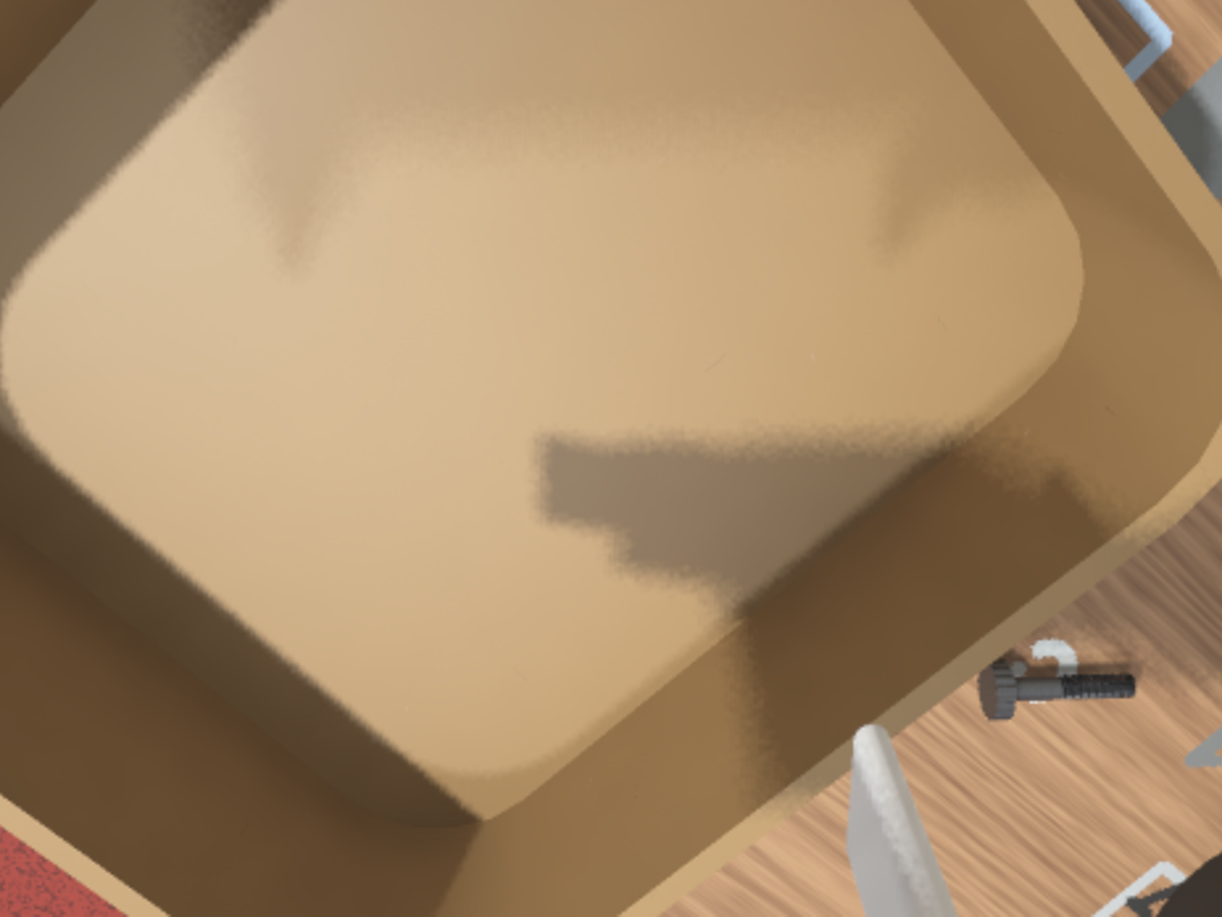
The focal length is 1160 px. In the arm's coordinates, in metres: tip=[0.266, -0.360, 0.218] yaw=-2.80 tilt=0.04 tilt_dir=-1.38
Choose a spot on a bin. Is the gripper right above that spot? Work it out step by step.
Bin: pixel (472, 401)
Where the gripper would land: (478, 431)
Gap right in the picture ~ -0.002 m
Gap up in the picture ~ 0.007 m
Picture right, in the arm's axes = (cos(yaw), sin(yaw)) = (cos(-2.80), sin(-2.80)) = (-0.942, -0.335)
Picture up, in the arm's axes = (-sin(yaw), cos(yaw)) = (0.335, -0.942)
Move = gap right * picture right + gap up * picture up = -0.002 * (-0.942, -0.335) + 0.007 * (0.335, -0.942) = (0.004, -0.006) m
Goal = tip + move = (0.266, -0.360) + (0.004, -0.006) = (0.270, -0.366) m
Length of the move = sqrt(0.004**2 + (-0.006)**2) = 0.007 m
Lined up (within 0.02 m)? 0.007 < 0.02, so yes
